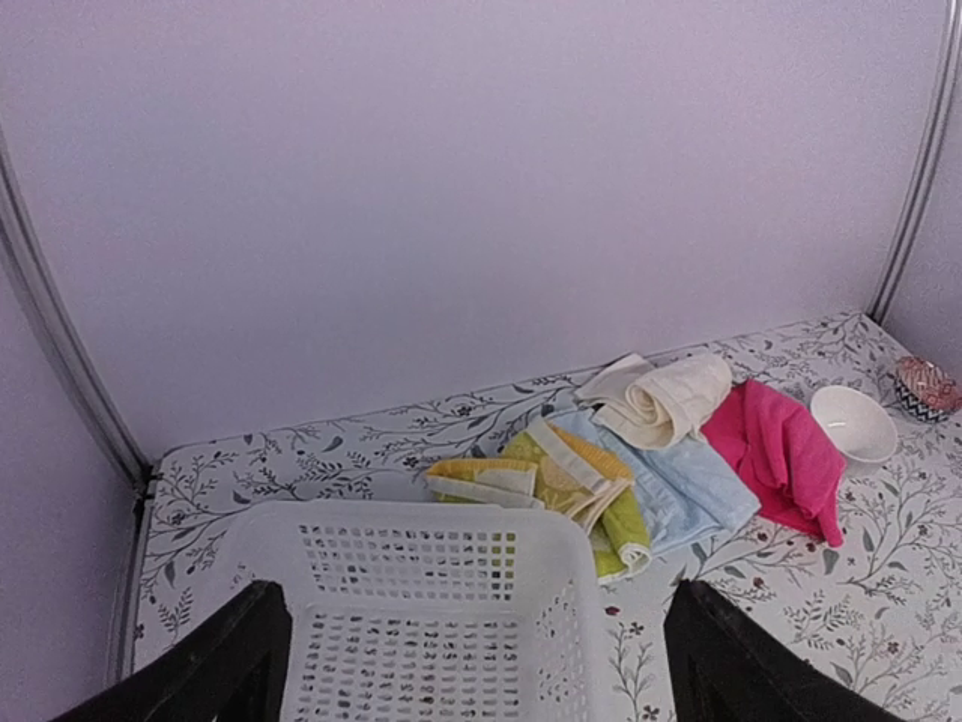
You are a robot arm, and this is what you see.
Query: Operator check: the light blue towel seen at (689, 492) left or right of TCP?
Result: right
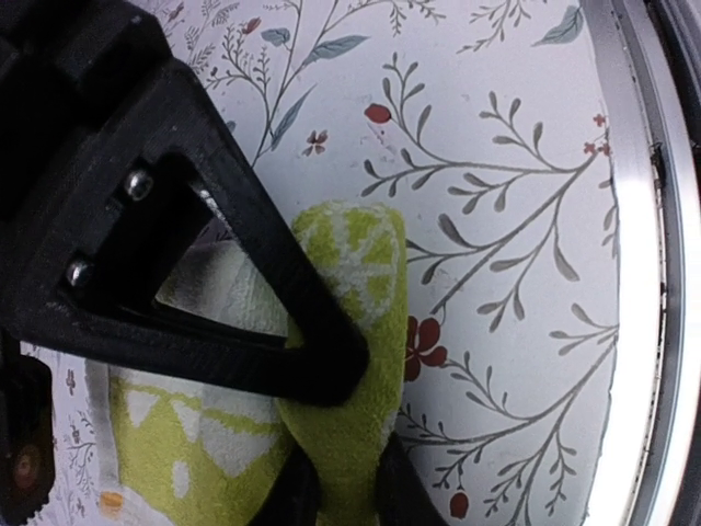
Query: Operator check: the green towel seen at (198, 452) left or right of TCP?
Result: left
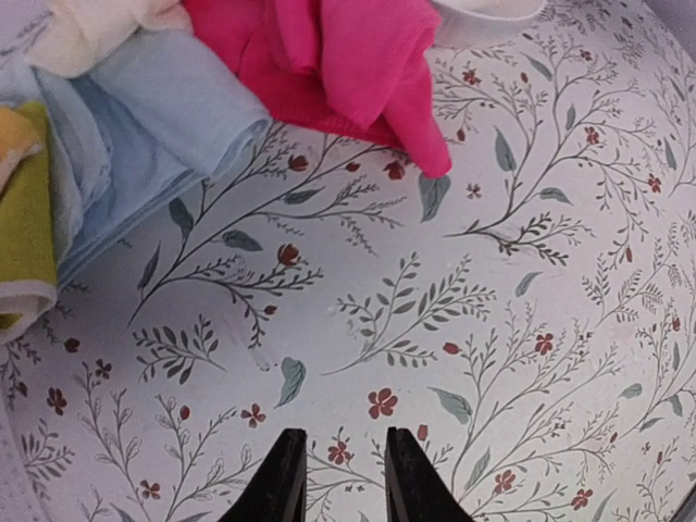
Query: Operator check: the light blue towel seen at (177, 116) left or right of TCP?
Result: left
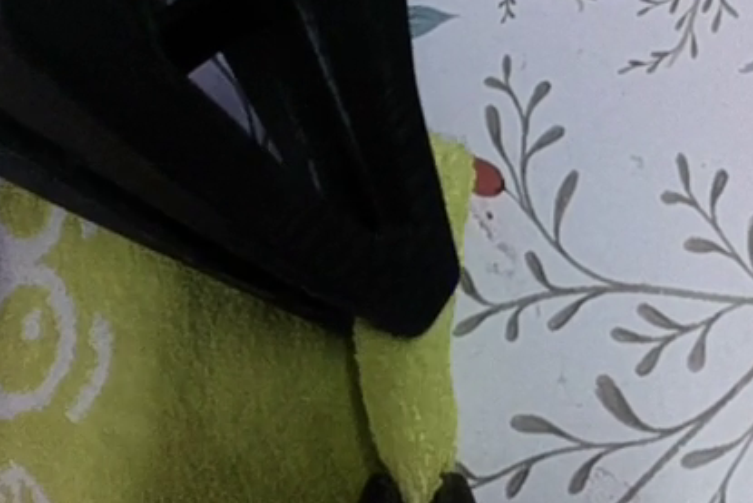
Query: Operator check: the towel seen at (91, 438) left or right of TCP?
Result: left
